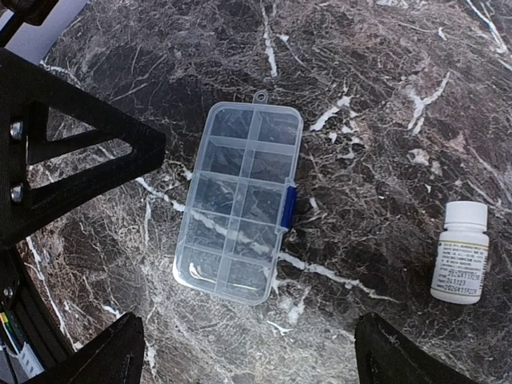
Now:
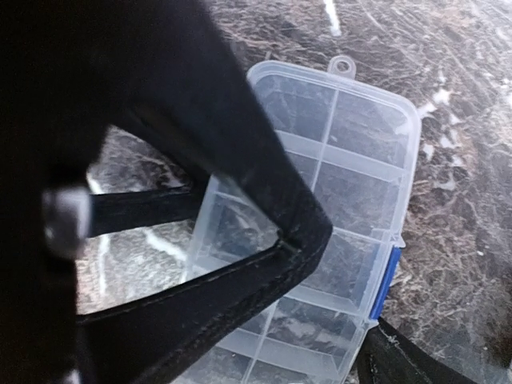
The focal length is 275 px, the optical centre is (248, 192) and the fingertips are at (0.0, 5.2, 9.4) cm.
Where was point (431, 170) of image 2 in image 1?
[335, 148]
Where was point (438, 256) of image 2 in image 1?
[345, 200]
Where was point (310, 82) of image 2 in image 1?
[243, 109]
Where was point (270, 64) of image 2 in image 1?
[221, 104]
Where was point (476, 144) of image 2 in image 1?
[371, 127]
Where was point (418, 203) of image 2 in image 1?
[326, 168]
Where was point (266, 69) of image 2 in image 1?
[220, 106]
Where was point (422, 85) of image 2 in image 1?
[329, 96]
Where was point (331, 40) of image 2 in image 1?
[271, 80]
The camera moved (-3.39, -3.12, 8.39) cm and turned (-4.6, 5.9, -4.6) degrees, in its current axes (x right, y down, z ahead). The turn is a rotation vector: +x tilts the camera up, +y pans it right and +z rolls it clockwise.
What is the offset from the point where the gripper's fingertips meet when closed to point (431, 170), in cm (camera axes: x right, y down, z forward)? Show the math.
In image 1: (335, 148)
Lens distortion: too large to triangulate
Estimated depth ~ 9.8 cm
Right of the camera ~ 7.7 cm
Down from the camera ~ -0.9 cm
Offset = (right, down, depth) - fingertips = (7.7, -0.9, 9.8) - (0.0, 5.2, 9.4) = (7.7, -6.1, 0.4) cm
Between the fingers? no
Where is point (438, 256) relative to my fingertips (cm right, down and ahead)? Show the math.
In image 1: (345, 200)
Lens distortion: too large to triangulate
Estimated depth ~ 9.3 cm
Right of the camera ~ 7.9 cm
Down from the camera ~ 2.7 cm
Offset = (right, down, depth) - fingertips = (7.9, 2.7, 9.3) - (0.0, 5.2, 9.4) = (7.9, -2.5, -0.1) cm
Between the fingers? no
